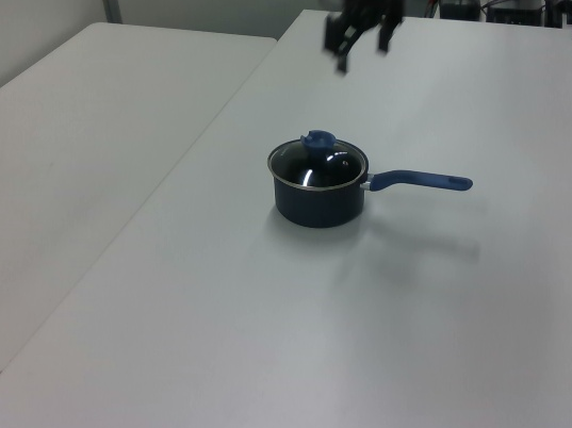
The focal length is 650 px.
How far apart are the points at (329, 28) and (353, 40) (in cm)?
4.3
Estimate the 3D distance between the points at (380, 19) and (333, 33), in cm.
8.6
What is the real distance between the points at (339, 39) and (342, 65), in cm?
5.5
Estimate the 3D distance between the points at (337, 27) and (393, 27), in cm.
13.0
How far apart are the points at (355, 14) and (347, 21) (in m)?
0.025
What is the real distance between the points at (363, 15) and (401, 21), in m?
0.093
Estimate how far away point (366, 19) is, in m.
0.969
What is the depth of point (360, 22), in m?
0.973
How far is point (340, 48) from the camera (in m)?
0.977
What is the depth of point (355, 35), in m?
0.976
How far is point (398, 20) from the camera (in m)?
1.031
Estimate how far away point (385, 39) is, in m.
1.047
